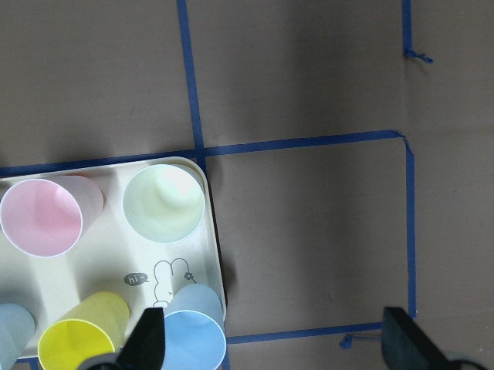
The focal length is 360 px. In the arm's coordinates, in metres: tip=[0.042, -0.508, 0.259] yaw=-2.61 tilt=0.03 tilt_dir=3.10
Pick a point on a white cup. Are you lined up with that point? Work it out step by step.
White cup: at (164, 202)
Going straight down, the gripper lands at: (255, 206)
Error right in the image ≈ -0.107 m
Error up in the image ≈ 0.009 m
Image right, in the arm's axes = (cos(yaw), sin(yaw)) = (cos(-2.61), sin(-2.61)) = (-0.862, -0.507)
Image up, in the arm's axes = (-sin(yaw), cos(yaw)) = (0.507, -0.862)
Move = error right · image right + error up · image up = -0.107 · (-0.862, -0.507) + 0.009 · (0.507, -0.862) = (0.097, 0.046) m
New position = tip + move = (0.042, -0.508) + (0.097, 0.046) = (0.139, -0.462) m
Length of the move = √(0.097² + 0.046²) = 0.107 m
Lined up (within 0.02 m)? 0.107 ≥ 0.02, so no
